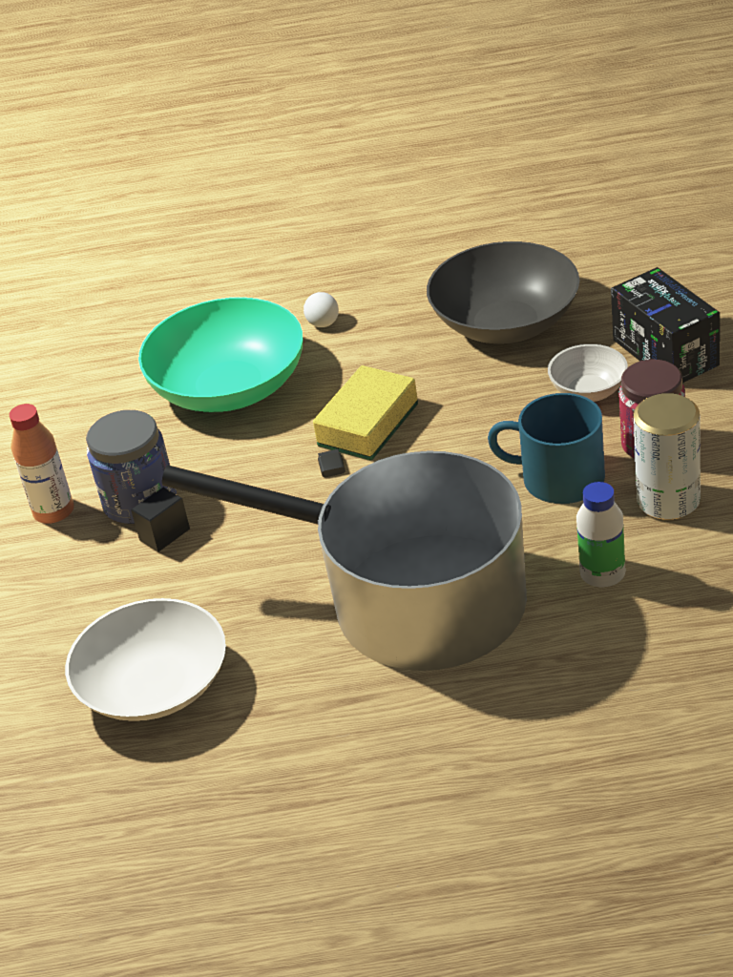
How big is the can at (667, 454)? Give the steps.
True size ~ 13.3 cm
Opposite edges: (665, 393), (670, 519)
Size in pixels = sqrt((670 - 665)**2 + (519 - 393)**2) = 126 px
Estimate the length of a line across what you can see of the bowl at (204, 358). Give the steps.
True size ~ 19.2 cm
Opposite edges: (141, 371), (301, 339)
Size in pixels = sqrt((301 - 141)**2 + (371 - 339)**2) = 163 px
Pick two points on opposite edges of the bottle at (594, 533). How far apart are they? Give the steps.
True size ~ 4.5 cm
Opposite edges: (577, 535), (623, 532)
Size in pixels = sqrt((623 - 577)**2 + (535 - 532)**2) = 46 px
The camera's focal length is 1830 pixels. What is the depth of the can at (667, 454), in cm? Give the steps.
Depth = focal length * true size / size in pixels = 1830 * 13.3 / 126 = 193.2 cm
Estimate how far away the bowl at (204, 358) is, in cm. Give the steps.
Depth = focal length * true size / size in pixels = 1830 * 19.2 / 163 = 215.6 cm
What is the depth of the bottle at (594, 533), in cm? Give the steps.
Depth = focal length * true size / size in pixels = 1830 * 4.5 / 46 = 179.0 cm
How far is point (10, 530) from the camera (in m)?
2.03
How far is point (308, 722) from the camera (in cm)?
175.5
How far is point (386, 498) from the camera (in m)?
1.89
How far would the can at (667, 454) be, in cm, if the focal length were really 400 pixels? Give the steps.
Depth = focal length * true size / size in pixels = 400 * 13.3 / 126 = 42.2 cm
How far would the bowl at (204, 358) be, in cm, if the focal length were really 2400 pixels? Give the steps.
Depth = focal length * true size / size in pixels = 2400 * 19.2 / 163 = 282.7 cm
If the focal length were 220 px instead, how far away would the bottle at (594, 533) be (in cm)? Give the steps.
Depth = focal length * true size / size in pixels = 220 * 4.5 / 46 = 21.5 cm
